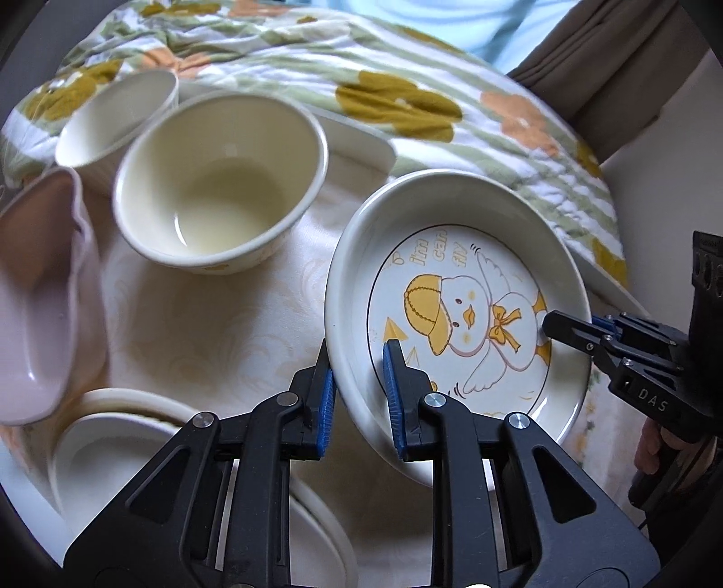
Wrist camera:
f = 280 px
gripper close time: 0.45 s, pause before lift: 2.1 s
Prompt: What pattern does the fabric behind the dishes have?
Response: It has green and white stripes with large mustard-yellow and orange flowers.

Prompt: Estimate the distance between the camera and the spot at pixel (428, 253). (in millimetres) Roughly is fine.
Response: approximately 148 mm

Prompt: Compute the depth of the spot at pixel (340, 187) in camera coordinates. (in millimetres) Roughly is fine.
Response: approximately 182 mm

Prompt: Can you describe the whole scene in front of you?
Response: Several pale bowls and dishes, including a pinkish one on the left, sit on a light surface with a faint pattern. A black gripper with blue pads holds the rim of a white dish with a cartoon bird on it, and another black gripper reaches the dish from the right. Behind them is a striped, flowered fabric, with a brown curtain-like cloth at the top right.

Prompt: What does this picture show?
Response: It shows two black grippers at a white dish decorated with a cartoon bird, with other pale bowls and dishes around it.

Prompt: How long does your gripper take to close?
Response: My gripper takes 0.45 s to close.

